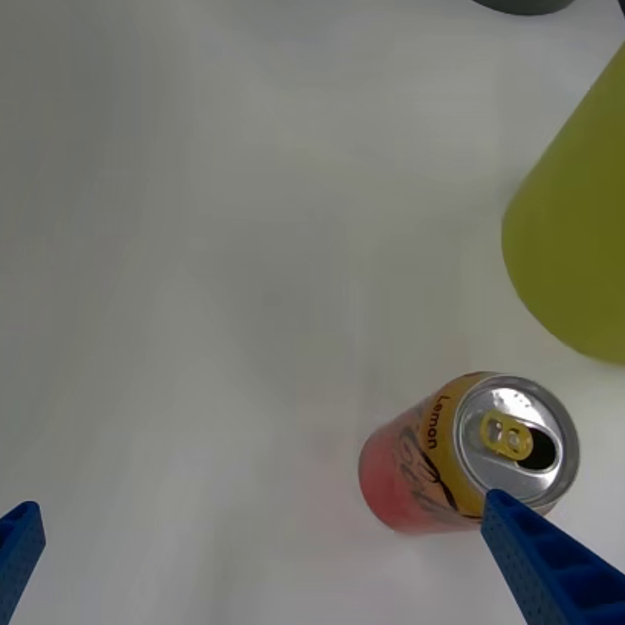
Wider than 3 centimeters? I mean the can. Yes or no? Yes.
